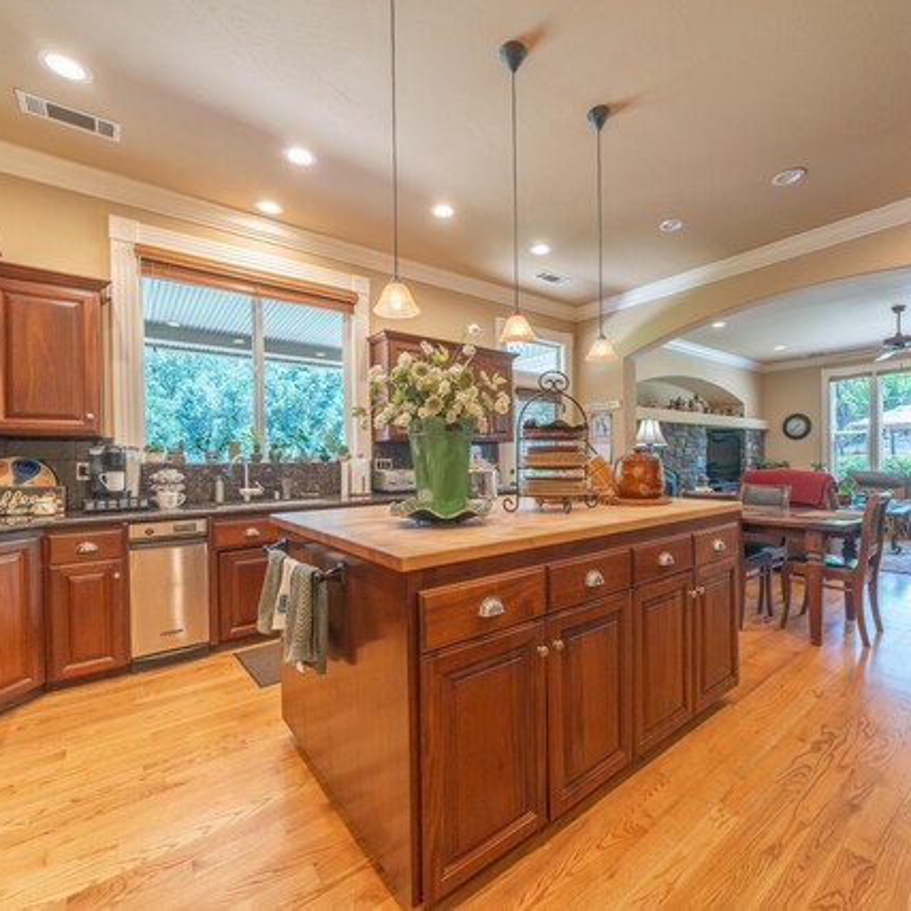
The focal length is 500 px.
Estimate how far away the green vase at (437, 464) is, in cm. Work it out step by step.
Edge pixels: (441, 419), (439, 520)
True size ~ 33.1 cm
Apparent size = sqrt((441 - 439)**2 + (520 - 419)**2) = 101 px
Depth = focal length * true size / apparent size = 500 * 33.1 / 101 = 163.9 cm
